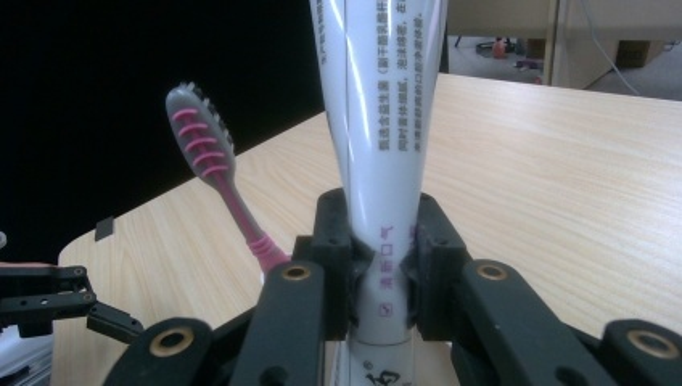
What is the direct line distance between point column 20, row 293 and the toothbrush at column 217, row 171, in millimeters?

223

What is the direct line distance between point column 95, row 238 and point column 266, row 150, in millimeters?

234

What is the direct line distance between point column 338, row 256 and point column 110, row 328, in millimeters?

247

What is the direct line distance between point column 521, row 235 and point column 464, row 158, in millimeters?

121

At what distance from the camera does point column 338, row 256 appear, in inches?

2.9

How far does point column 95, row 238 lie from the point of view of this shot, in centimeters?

41.4

